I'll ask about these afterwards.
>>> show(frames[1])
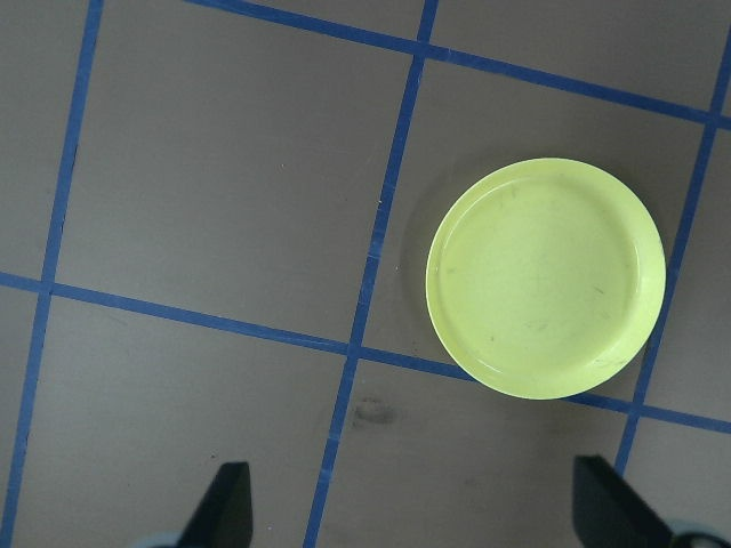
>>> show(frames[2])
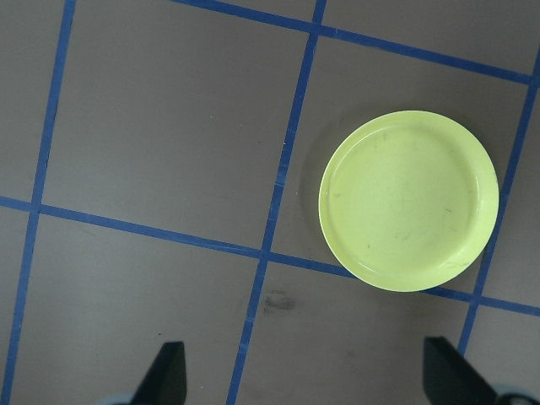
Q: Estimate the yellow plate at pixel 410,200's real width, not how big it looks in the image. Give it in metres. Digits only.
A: 0.186
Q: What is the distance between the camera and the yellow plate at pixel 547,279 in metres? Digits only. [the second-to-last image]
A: 0.415
